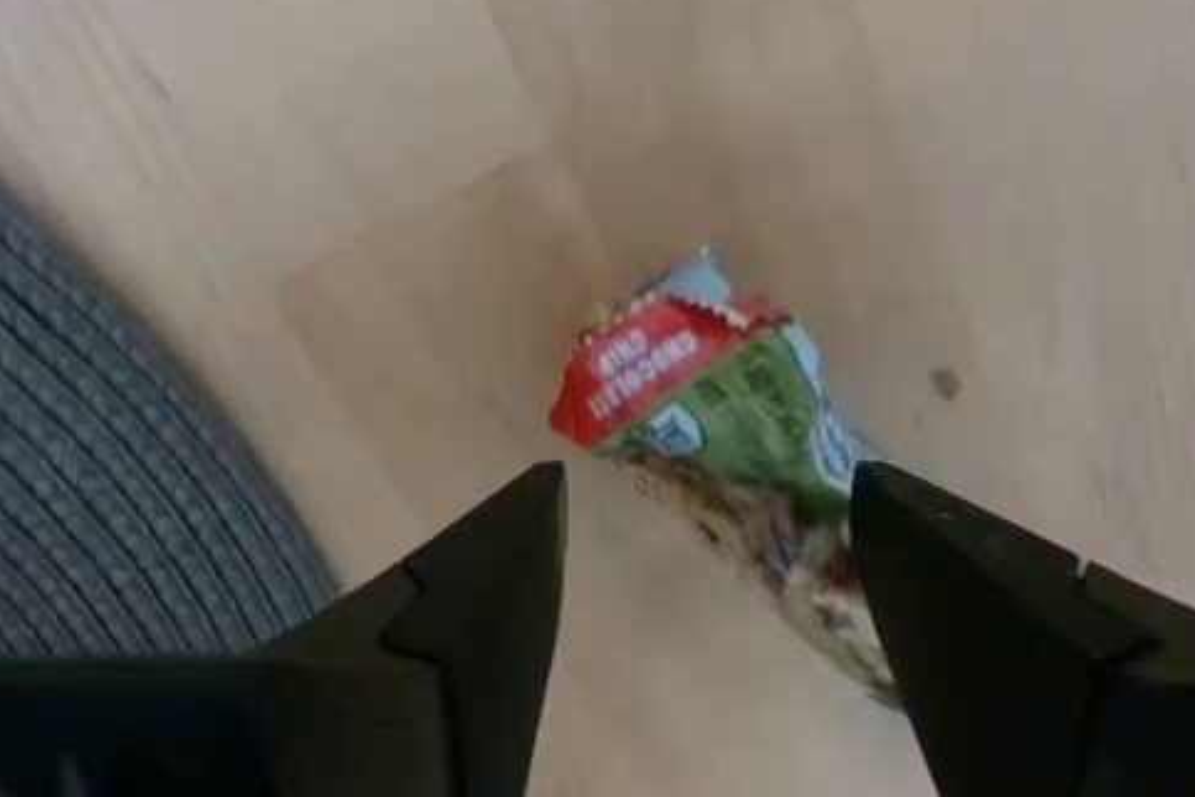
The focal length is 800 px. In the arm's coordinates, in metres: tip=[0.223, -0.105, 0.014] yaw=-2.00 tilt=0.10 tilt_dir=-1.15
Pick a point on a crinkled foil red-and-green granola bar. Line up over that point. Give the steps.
Crinkled foil red-and-green granola bar: pixel (736, 456)
Where the gripper would land: (712, 492)
Offset right in the image: about 0.003 m
Offset up in the image: about 0.006 m
Image right, in the arm's axes = (cos(yaw), sin(yaw)) = (cos(-2.00), sin(-2.00)) = (-0.416, -0.909)
Image up, in the arm's axes = (-sin(yaw), cos(yaw)) = (0.909, -0.416)
Move = offset right * image right + offset up * image up = 0.003 * (-0.416, -0.909) + 0.006 * (0.909, -0.416) = (0.004, -0.005) m
New position = tip + move = (0.223, -0.105) + (0.004, -0.005) = (0.227, -0.110) m
Length of the move = sqrt(0.004^2 + (-0.005)^2) = 0.006 m
Already lined up (within 0.02 m)? 0.006 < 0.02, so yes
